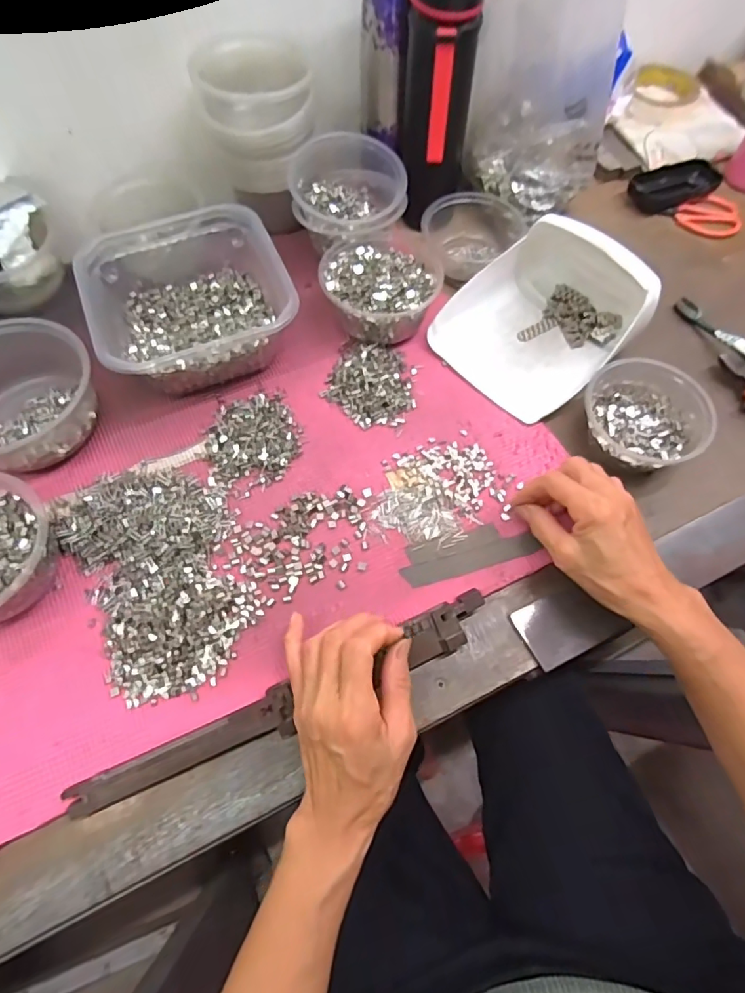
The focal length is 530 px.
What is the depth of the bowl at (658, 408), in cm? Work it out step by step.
Edge pixels: (585, 414), (716, 414)
Real size ≈ 11.8 cm
Size in pixels = 716 − 585 = 131 px
Depth = focal length × real size ÷ size in pixels = 530 × 11.8 ÷ 131 = 47.7 cm
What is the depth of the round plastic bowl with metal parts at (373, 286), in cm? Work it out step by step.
Edge pixels: (319, 283), (443, 283)
Real size ≈ 12.5 cm
Size in pixels = 443 − 319 = 124 px
Depth = focal length × real size ÷ size in pixels = 530 × 12.5 ÷ 124 = 53.4 cm
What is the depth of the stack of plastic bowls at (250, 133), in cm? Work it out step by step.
Edge pixels: (240, 33), (290, 231)
Real size ≈ 20.8 cm
Size in pixels = √((290 − 240)² + (231 − 33)²) = 204 px
Depth = focal length × real size ÷ size in pixels = 530 × 20.8 ÷ 204 = 54.0 cm
